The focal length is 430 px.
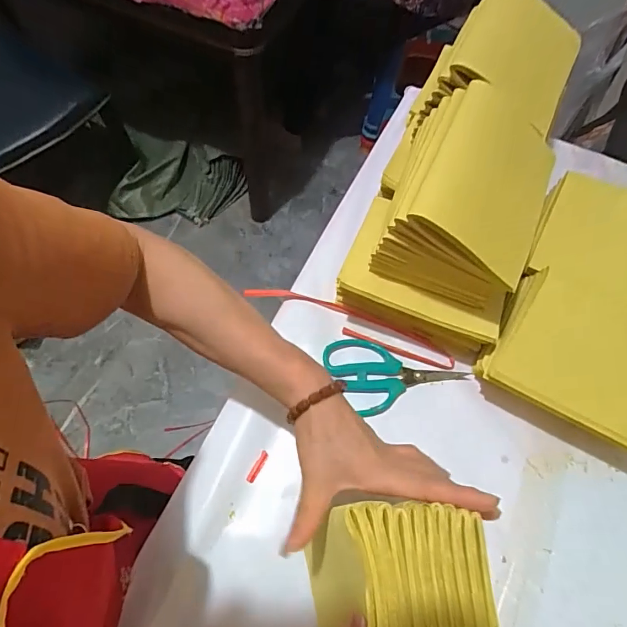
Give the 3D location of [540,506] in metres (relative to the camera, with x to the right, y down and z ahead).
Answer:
(0.221, 0.188, 0.422)

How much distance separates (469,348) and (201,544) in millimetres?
331

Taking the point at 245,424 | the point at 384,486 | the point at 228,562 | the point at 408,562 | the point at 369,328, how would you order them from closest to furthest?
the point at 408,562 → the point at 384,486 → the point at 228,562 → the point at 245,424 → the point at 369,328

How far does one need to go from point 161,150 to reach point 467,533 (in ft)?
6.218

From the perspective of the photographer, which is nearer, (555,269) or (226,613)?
(226,613)

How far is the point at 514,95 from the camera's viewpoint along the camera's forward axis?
1.667ft

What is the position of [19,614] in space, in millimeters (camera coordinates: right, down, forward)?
(-126, 129, 180)

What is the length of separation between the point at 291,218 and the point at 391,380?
1335 millimetres

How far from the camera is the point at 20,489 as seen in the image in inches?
7.83

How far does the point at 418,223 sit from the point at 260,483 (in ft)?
0.936

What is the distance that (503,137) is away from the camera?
555mm

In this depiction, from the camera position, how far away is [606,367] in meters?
0.442

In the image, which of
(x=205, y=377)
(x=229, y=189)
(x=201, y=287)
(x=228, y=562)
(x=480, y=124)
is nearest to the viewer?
(x=201, y=287)

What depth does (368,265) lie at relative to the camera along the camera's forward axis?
43.6 centimetres

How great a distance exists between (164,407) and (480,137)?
116.4 cm

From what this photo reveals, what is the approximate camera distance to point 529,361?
457 mm

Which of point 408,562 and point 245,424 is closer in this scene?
point 408,562

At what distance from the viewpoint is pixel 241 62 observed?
67.90 inches

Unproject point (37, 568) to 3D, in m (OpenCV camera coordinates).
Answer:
(-0.124, 0.115, 0.190)

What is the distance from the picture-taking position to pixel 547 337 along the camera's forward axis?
1.495 feet

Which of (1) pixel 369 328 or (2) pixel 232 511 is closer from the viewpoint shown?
(2) pixel 232 511

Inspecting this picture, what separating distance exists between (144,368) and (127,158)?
0.989 m

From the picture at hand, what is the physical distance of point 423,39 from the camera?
1439mm
